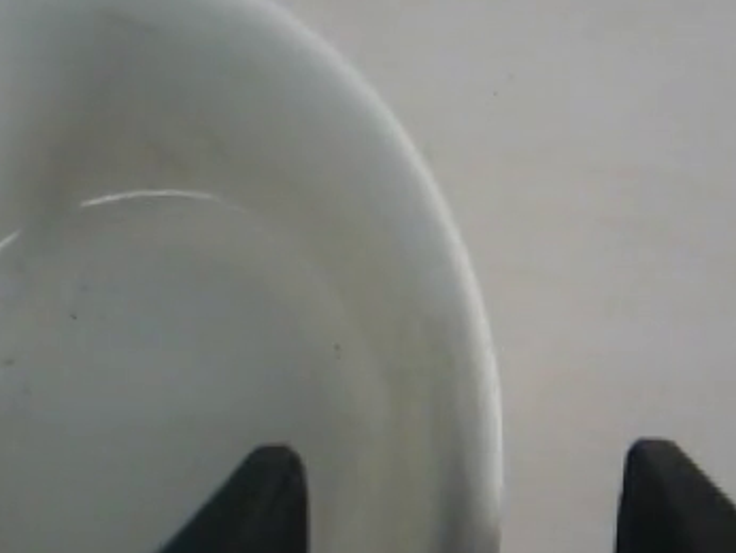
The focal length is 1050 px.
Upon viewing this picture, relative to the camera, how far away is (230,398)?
0.162 meters

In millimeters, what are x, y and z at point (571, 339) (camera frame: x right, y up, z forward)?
(30, -9, 155)

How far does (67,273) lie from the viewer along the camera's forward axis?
6.53 inches

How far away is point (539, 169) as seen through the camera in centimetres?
16.0

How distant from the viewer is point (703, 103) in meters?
0.154

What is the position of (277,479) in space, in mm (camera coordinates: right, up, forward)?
(-9, -20, 107)

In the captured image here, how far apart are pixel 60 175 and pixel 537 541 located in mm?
87

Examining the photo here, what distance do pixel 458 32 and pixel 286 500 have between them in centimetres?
9.1

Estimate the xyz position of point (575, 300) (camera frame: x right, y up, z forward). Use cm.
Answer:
(3.1, -0.4, 15.5)

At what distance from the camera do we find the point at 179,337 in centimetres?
16.4

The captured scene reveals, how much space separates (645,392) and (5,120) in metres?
0.097

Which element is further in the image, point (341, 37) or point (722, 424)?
point (341, 37)

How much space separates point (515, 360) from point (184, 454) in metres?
0.052

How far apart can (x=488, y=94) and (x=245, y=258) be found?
1.81 inches

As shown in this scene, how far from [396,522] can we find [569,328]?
3.8 centimetres

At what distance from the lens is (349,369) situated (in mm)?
158

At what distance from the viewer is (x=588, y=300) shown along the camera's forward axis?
15.5 cm

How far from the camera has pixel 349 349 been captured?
6.25 inches

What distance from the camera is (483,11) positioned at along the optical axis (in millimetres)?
167
